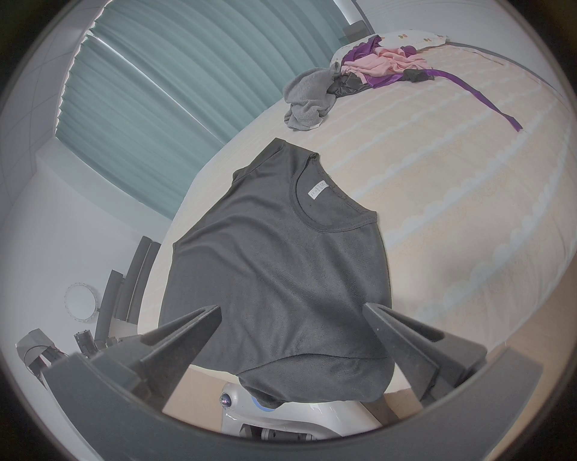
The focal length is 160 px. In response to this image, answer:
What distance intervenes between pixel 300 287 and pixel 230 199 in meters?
0.338

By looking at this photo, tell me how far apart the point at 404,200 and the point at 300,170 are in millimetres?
188

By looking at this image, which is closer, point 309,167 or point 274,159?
point 309,167

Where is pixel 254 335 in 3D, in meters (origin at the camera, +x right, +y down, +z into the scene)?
(-0.042, 0.131, 0.169)

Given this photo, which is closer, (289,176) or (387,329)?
(387,329)

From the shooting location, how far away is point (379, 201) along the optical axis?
0.546ft

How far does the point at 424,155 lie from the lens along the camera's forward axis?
150 millimetres

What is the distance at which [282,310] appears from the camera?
16.7 cm

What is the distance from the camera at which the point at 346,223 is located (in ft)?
0.573

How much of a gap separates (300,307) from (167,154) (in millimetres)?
2174

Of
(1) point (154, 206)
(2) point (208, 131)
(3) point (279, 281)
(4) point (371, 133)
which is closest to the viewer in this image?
(3) point (279, 281)

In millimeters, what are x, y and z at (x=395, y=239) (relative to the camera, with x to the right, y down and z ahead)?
(107, 9, 138)

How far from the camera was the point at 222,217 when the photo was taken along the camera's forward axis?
0.375 m

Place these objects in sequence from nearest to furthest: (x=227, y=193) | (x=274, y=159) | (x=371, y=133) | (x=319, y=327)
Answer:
1. (x=319, y=327)
2. (x=371, y=133)
3. (x=274, y=159)
4. (x=227, y=193)

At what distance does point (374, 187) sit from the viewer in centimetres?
17.8

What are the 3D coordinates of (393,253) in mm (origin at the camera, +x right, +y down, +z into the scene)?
(102, 23, 132)

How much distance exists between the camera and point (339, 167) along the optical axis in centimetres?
23.2

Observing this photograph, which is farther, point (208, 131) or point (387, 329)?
point (208, 131)

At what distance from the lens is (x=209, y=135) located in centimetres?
137.8

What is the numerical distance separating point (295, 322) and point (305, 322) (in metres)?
0.013

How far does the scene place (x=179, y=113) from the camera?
1.130m

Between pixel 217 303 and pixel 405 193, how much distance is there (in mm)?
319

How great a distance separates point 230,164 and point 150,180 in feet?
6.352
